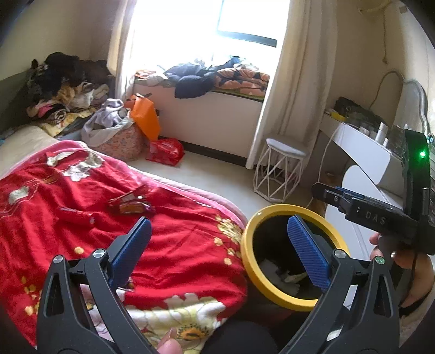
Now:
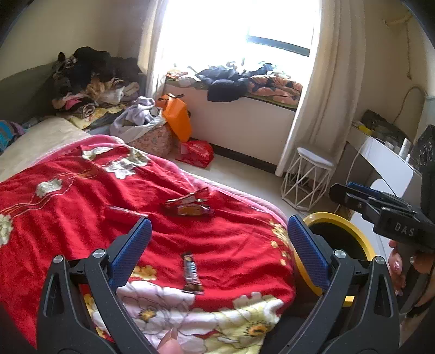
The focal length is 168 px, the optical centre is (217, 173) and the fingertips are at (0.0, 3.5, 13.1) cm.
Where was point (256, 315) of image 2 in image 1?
[188, 318]
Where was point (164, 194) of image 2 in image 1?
[109, 194]
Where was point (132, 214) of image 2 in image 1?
[79, 214]
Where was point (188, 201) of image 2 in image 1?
[128, 199]
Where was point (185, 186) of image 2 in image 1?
[129, 185]
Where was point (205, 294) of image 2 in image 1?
[137, 291]
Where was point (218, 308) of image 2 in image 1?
[151, 307]
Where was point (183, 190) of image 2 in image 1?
[126, 188]
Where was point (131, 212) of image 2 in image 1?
[79, 212]
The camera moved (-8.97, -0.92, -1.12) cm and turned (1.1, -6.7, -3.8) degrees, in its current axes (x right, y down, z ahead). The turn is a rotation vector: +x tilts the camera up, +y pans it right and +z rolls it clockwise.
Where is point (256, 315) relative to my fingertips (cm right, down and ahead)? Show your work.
Match in image 1: (188, 318)
Lens distortion: too large to triangulate
Depth by eye ~ 17.4 cm
Right of the camera ~ 5.7 cm
Down from the camera ~ 20.6 cm
Offset = (right, down, depth) - fingertips = (5.7, 20.6, 17.4) - (0.0, 3.5, 13.1) = (5.7, 17.1, 4.3) cm
Is that point where the fingertips would close? no
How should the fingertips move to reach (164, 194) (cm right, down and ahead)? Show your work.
Match in image 1: (109, 194)
Lens distortion: too large to triangulate
Depth by eye ~ 35.6 cm
Right of the camera ~ -11.7 cm
Down from the camera ~ 4.7 cm
Offset = (right, down, depth) - fingertips = (-11.7, 4.7, 35.6) - (0.0, 3.5, 13.1) = (-11.7, 1.2, 22.5) cm
Is that point where the fingertips would close? no
